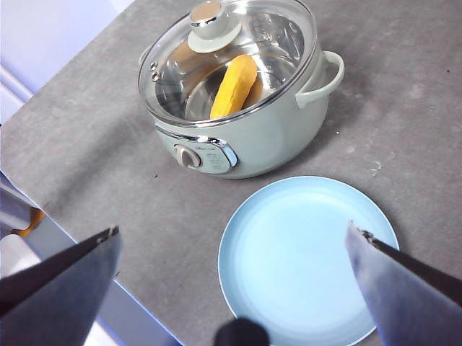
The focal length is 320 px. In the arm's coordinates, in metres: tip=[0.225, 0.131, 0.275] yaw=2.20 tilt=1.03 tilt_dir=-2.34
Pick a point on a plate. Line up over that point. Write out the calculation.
Plate: pixel (286, 275)
Where the gripper would land: (302, 344)
Gap right in the picture ≈ -0.010 m
Gap up in the picture ≈ 0.069 m
Picture right, in the arm's axes = (cos(yaw), sin(yaw)) = (cos(2.20), sin(2.20)) = (-0.589, 0.808)
Picture up, in the arm's axes = (-sin(yaw), cos(yaw)) = (-0.808, -0.589)
Move = gap right · picture right + gap up · picture up = -0.010 · (-0.589, 0.808) + 0.069 · (-0.808, -0.589) = (-0.050, -0.049) m
Goal = tip + move = (0.225, 0.131) + (-0.050, -0.049) = (0.175, 0.082) m
Length of the move = √((-0.050)² + (-0.049)²) = 0.070 m
Lined up before moving (within 0.02 m)? 0.070 ≥ 0.02, so no
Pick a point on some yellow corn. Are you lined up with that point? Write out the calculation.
Yellow corn: pixel (241, 72)
Where the gripper would land: (302, 344)
Gap right in the picture ≈ -0.038 m
Gap up in the picture ≈ 0.335 m
Picture right, in the arm's axes = (cos(yaw), sin(yaw)) = (cos(2.20), sin(2.20)) = (-0.589, 0.808)
Picture up, in the arm's axes = (-sin(yaw), cos(yaw)) = (-0.808, -0.589)
Move = gap right · picture right + gap up · picture up = -0.038 · (-0.589, 0.808) + 0.335 · (-0.808, -0.589) = (-0.248, -0.228) m
Goal = tip + move = (0.225, 0.131) + (-0.248, -0.228) = (-0.023, -0.097) m
Length of the move = √((-0.248)² + (-0.228)²) = 0.337 m
Lined up (within 0.02 m)? 0.337 ≥ 0.02, so no
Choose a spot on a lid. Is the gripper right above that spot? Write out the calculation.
Lid: pixel (180, 78)
Where the gripper would land: (302, 344)
Gap right in the picture ≈ -0.131 m
Gap up in the picture ≈ 0.344 m
Picture right, in the arm's axes = (cos(yaw), sin(yaw)) = (cos(2.20), sin(2.20)) = (-0.589, 0.808)
Picture up, in the arm's axes = (-sin(yaw), cos(yaw)) = (-0.808, -0.589)
Move = gap right · picture right + gap up · picture up = -0.131 · (-0.589, 0.808) + 0.344 · (-0.808, -0.589) = (-0.201, -0.308) m
Goal = tip + move = (0.225, 0.131) + (-0.201, -0.308) = (0.024, -0.177) m
Length of the move = √((-0.201)² + (-0.308)²) = 0.368 m
Lined up (within 0.02 m)? 0.368 ≥ 0.02, so no
